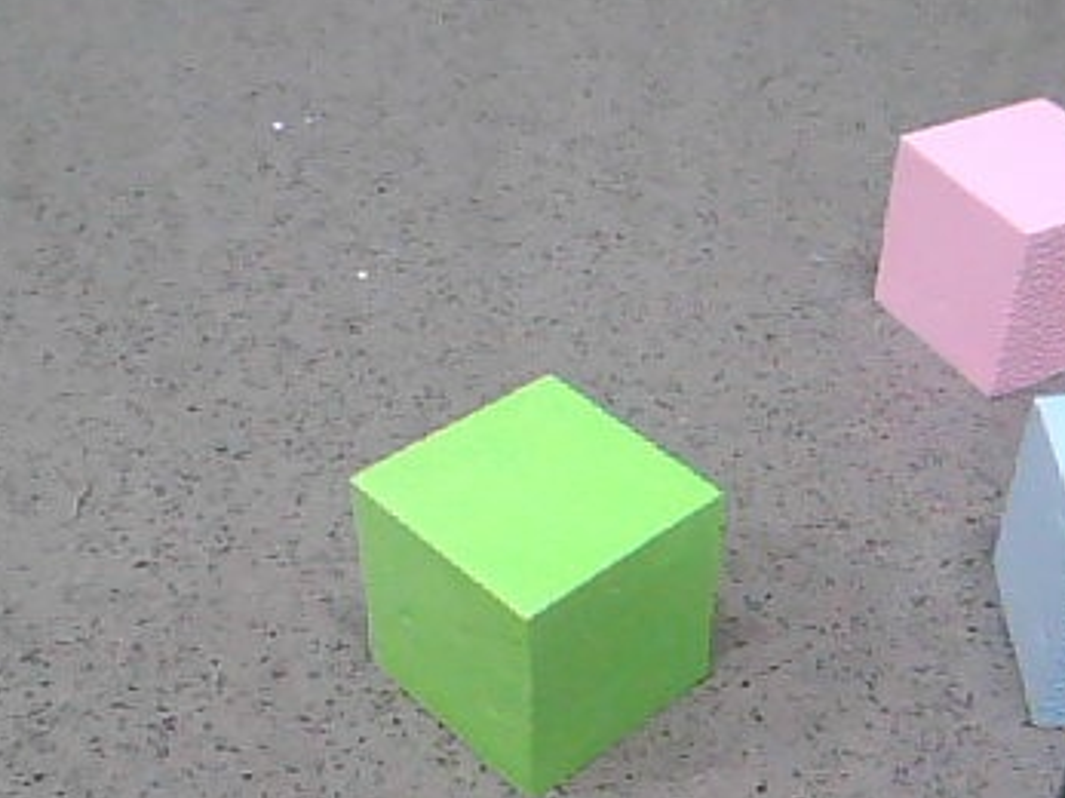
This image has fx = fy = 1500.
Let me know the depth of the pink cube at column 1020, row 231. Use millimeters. about 440 millimeters
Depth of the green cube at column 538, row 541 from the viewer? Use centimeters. about 32.8 centimeters
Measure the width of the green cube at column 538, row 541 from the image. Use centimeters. about 9.0 centimeters
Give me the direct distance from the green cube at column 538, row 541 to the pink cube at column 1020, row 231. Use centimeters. about 19.4 centimeters
